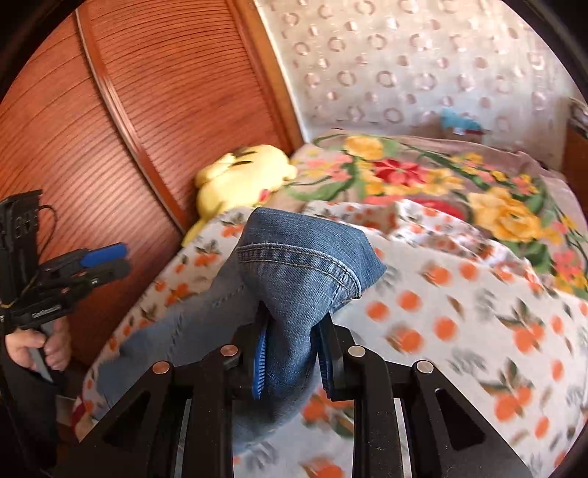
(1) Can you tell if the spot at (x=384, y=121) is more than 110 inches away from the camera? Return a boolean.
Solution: false
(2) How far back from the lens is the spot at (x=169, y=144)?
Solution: about 25.2 inches
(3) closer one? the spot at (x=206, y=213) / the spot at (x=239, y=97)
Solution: the spot at (x=206, y=213)
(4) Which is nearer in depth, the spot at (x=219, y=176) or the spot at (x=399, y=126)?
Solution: the spot at (x=219, y=176)
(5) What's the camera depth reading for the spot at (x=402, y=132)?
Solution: about 57.1 inches
